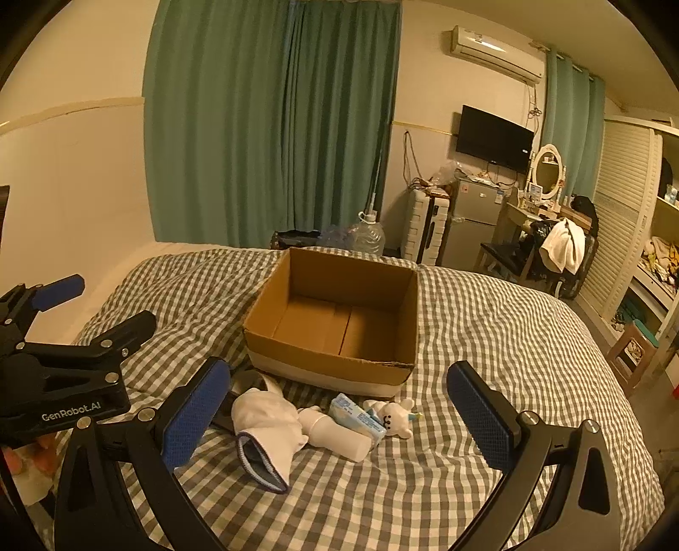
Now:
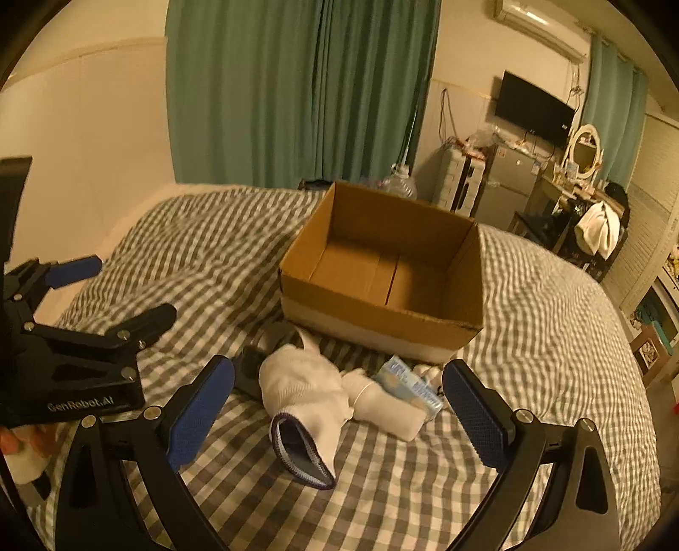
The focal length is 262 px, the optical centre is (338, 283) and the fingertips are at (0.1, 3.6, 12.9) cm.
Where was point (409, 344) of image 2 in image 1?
[356, 383]
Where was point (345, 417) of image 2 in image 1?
[299, 442]
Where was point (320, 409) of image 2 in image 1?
[274, 433]
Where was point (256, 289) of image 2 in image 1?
[229, 343]
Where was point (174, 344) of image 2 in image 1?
[163, 390]
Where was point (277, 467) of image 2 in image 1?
[245, 478]
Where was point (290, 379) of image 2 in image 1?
[254, 412]
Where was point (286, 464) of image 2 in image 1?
[250, 473]
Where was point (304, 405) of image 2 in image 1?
[261, 428]
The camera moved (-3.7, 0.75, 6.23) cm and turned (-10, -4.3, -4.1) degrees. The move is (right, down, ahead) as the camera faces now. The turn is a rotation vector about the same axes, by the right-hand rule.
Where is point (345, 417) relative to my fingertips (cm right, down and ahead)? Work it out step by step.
Match in image 1: (299, 442)
Lens distortion: too large to triangulate
Depth ≈ 18.9 cm
Right of the camera ≈ 0.5 cm
Down from the camera ≈ 10.7 cm
From the fingertips = (right, down, depth) - fingertips = (0.5, 10.7, 18.9) - (0.1, 3.6, 12.9) = (0.4, 7.1, 6.0) cm
If I closed now, would that point be between the fingertips? no
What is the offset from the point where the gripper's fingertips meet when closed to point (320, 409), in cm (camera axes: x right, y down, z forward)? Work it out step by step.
Match in image 1: (274, 433)
Lens distortion: too large to triangulate
Depth ≈ 16.7 cm
Right of the camera ≈ -1.3 cm
Down from the camera ≈ 8.8 cm
From the fingertips = (right, down, depth) - fingertips = (-1.3, 8.8, 16.7) - (0.1, 3.6, 12.9) = (-1.4, 5.2, 3.8) cm
If I closed now, would that point be between the fingertips? no
